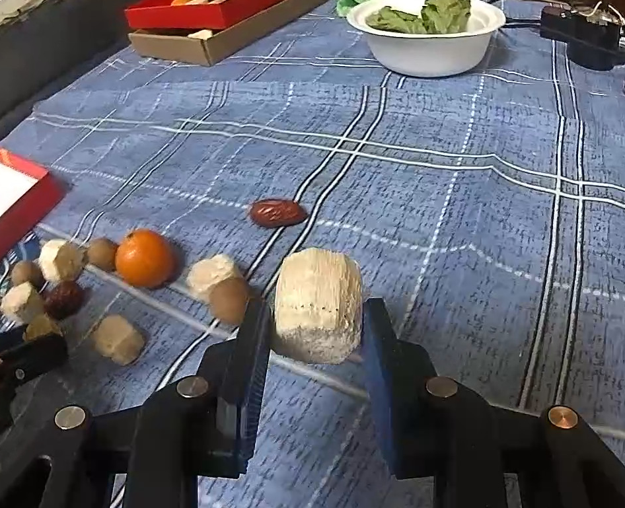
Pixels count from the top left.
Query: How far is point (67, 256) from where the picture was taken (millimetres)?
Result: 235 mm.
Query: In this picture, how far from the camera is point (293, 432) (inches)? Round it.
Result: 6 in.
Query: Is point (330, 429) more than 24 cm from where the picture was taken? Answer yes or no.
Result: No.
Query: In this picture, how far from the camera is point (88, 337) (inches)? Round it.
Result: 8 in.
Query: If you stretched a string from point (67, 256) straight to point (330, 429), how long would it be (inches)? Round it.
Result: 8 in.
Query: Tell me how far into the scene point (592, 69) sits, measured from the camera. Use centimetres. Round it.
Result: 31 cm.
